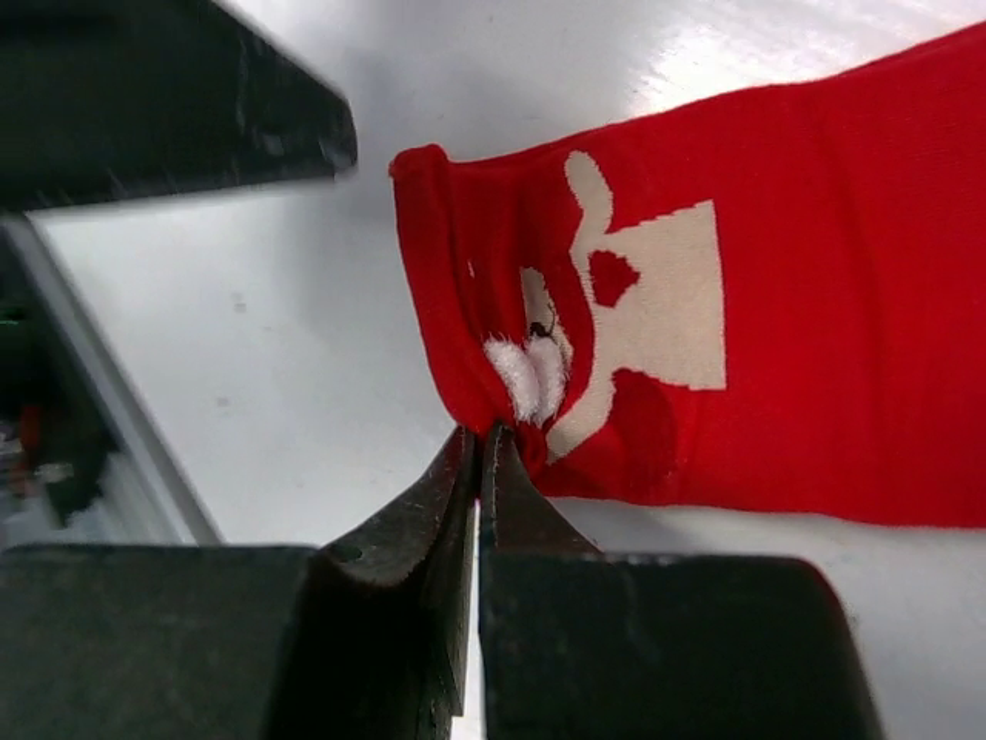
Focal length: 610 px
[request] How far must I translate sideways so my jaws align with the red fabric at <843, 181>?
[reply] I'd say 6.5 cm right.
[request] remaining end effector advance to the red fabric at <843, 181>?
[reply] Approximately 1.2 cm.
